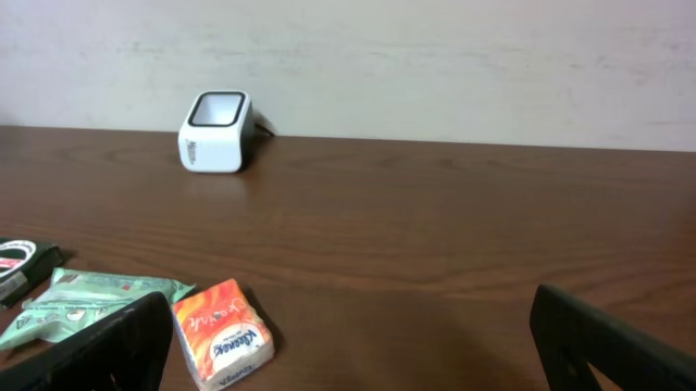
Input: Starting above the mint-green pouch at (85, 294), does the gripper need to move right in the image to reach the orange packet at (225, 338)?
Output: yes
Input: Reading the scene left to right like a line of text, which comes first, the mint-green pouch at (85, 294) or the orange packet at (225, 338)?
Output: the mint-green pouch
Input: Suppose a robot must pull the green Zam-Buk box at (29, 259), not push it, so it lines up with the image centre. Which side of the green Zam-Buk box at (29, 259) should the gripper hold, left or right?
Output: right
